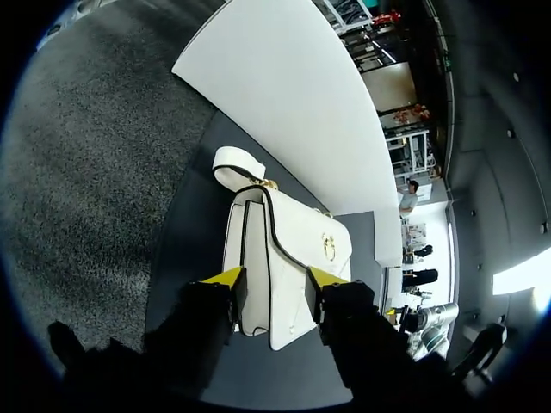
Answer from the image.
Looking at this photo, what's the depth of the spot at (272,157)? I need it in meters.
About 0.248 metres
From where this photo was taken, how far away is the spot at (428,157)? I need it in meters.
About 2.800 metres
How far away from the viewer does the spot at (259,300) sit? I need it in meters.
About 0.119 metres
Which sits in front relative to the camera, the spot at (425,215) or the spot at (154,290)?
The spot at (154,290)
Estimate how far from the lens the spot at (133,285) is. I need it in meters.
About 0.096 metres
